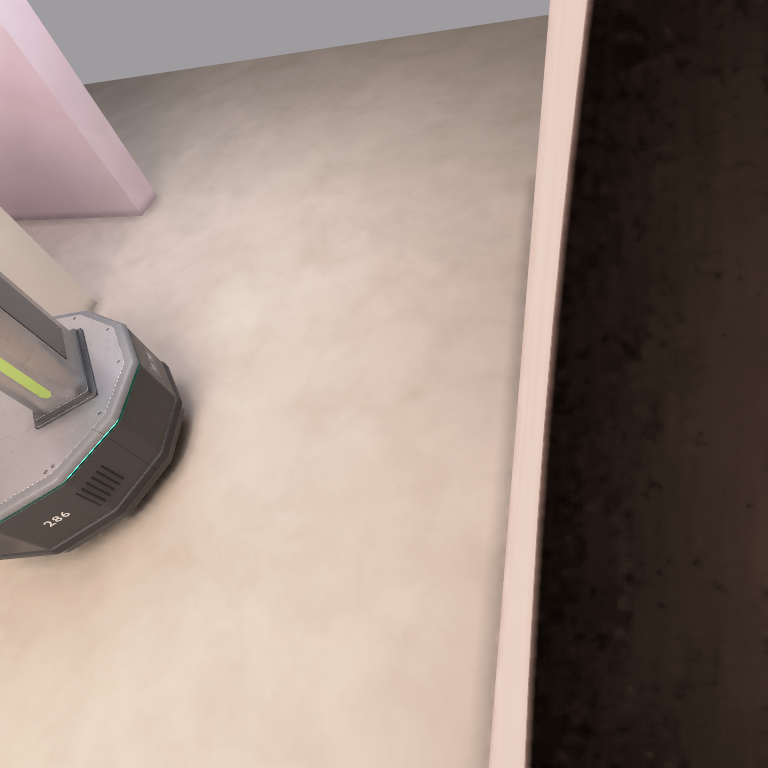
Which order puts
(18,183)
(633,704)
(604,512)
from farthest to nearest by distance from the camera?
(18,183)
(604,512)
(633,704)

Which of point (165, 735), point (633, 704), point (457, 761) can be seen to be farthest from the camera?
point (165, 735)

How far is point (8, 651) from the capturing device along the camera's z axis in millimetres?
964

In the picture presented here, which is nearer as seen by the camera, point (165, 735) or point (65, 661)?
point (165, 735)

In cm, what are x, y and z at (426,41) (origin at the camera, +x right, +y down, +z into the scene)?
(22.6, -182.0, 238.4)

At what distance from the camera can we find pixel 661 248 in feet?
0.598

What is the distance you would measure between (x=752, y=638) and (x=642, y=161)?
0.219 meters

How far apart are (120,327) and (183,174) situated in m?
1.301

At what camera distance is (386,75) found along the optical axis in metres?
2.241

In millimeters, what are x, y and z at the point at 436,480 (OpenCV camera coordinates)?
(116, 213, 991)

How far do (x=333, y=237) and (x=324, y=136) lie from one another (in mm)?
743

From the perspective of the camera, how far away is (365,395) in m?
1.159

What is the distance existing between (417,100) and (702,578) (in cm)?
232.4

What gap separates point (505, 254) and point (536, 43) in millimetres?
1474

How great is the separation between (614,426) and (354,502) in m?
0.818

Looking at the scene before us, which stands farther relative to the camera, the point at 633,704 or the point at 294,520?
the point at 294,520

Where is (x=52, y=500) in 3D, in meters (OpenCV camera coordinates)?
(-0.663, 0.233, 0.898)

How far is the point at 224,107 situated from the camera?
2419 millimetres

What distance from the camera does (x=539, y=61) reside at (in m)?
2.005

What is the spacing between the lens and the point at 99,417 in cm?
94.1

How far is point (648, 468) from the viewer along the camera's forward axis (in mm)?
176

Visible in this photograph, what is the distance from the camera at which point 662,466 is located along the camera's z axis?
0.524 feet

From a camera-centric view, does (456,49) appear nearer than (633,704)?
No
